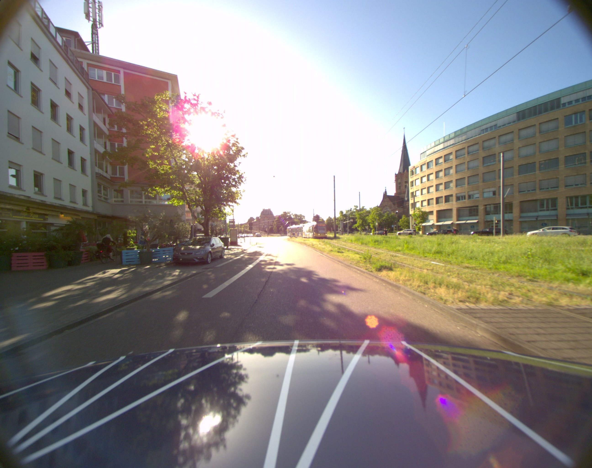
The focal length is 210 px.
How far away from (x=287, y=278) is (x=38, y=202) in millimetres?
15954

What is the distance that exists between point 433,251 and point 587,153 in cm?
4878

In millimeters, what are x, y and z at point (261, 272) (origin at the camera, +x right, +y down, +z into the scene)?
(-1529, 1563, 8899)

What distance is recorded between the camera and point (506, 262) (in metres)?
8.14

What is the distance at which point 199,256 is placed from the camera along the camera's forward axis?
10.5m

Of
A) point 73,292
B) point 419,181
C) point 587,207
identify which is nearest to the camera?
point 73,292

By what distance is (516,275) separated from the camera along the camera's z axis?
20.6ft

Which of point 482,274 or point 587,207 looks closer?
point 482,274

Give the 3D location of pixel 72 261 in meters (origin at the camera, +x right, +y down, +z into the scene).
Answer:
(-11.84, 1.33, 10.93)

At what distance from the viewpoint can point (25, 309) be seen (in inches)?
203

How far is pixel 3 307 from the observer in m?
5.37

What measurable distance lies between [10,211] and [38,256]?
4399 millimetres

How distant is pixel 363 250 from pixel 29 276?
18.0m

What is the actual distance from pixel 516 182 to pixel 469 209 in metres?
9.54

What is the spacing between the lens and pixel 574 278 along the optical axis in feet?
18.1

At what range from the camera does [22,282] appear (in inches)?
311

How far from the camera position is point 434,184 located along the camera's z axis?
57155 mm

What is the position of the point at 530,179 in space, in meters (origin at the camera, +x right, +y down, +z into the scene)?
(44.73, -10.76, 39.79)

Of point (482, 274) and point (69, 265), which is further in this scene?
point (69, 265)

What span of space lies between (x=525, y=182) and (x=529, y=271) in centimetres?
5138

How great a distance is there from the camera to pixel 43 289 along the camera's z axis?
6928mm

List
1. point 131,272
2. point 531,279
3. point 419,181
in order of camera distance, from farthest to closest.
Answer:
point 419,181
point 131,272
point 531,279

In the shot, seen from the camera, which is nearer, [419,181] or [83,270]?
[83,270]
